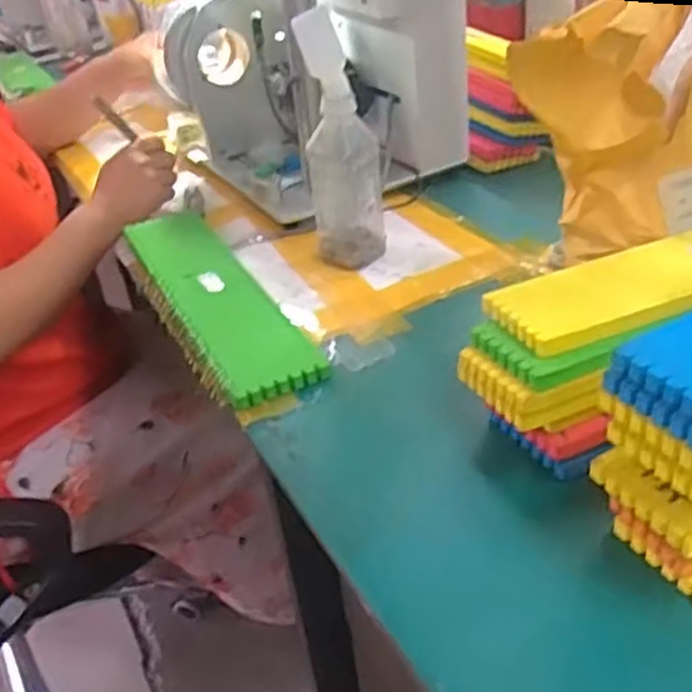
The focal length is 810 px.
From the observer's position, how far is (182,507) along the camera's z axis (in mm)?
975

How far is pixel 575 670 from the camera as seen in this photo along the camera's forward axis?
16.06 inches

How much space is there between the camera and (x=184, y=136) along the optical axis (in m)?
1.016

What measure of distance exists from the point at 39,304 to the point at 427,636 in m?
0.571

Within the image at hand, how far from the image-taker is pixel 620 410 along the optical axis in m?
0.429

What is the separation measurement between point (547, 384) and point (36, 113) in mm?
927

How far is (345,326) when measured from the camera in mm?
686

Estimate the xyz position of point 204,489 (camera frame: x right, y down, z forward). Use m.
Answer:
(-0.173, 0.174, 0.980)

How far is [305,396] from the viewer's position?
0.611 metres

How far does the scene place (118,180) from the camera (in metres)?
0.876

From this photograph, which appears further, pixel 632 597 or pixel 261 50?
pixel 261 50

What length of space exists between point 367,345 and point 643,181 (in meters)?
0.242

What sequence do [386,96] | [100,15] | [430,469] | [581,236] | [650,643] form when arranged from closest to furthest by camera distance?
[650,643] → [430,469] → [581,236] → [386,96] → [100,15]

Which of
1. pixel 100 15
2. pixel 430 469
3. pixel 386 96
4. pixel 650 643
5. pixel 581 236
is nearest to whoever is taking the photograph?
pixel 650 643

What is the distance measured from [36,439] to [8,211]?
26.3cm

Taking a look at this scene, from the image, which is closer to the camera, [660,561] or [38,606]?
[660,561]

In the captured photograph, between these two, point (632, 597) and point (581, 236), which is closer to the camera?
point (632, 597)

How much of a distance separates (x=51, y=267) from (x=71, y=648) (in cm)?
70.5

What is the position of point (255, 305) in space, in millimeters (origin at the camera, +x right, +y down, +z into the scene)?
(-80, -36, 712)

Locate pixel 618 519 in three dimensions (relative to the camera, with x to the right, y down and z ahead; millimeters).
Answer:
(158, 100, 470)

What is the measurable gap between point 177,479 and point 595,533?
60.1cm

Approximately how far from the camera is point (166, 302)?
729 millimetres

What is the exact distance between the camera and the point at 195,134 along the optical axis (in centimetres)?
100.7
